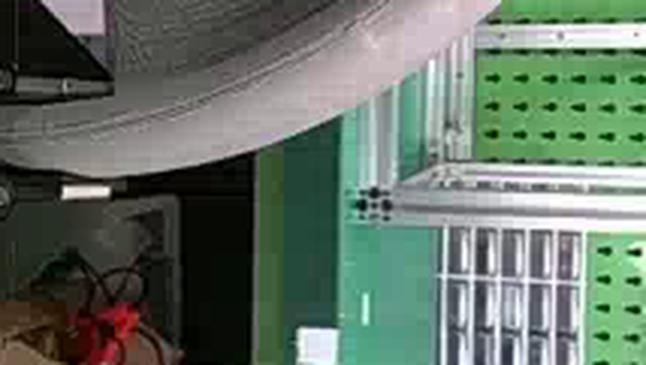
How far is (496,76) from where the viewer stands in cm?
114.1

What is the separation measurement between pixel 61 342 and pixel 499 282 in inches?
24.31

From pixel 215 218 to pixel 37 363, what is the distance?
595 millimetres

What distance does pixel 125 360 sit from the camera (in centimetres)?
88.8

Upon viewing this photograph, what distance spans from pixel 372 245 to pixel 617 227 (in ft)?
0.492

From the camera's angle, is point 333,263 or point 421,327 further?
point 421,327

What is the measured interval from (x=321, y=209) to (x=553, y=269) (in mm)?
758

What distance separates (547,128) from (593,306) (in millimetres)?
322

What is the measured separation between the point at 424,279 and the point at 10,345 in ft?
1.527

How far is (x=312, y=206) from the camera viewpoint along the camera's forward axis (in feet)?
1.079

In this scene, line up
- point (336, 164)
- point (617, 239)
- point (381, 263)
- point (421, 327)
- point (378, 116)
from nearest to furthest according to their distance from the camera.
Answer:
point (336, 164) < point (378, 116) < point (381, 263) < point (421, 327) < point (617, 239)

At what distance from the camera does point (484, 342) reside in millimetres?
1021

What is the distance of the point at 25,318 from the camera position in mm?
793

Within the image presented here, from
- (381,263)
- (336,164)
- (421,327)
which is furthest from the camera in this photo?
(421,327)

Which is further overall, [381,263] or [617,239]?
[617,239]

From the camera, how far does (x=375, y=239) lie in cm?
42.5

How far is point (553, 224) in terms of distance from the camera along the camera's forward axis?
338 mm

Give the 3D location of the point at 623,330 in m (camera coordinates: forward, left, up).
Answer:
(1.114, -0.524, -0.258)

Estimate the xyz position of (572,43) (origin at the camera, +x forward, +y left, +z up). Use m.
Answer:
(1.085, -0.432, 0.240)

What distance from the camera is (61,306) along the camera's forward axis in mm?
831

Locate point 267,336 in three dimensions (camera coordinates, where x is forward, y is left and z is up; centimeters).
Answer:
(47.5, 3.8, -10.9)

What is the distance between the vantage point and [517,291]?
1.003 m

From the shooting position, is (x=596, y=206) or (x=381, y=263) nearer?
(x=596, y=206)
